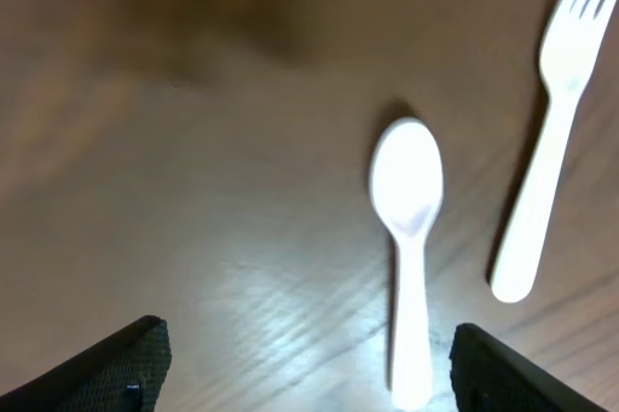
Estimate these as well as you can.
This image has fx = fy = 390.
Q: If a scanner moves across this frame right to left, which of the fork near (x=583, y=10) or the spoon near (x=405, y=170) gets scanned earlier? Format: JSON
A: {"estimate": "the fork"}
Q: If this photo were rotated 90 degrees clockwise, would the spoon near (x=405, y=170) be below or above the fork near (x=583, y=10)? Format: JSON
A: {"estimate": "above"}
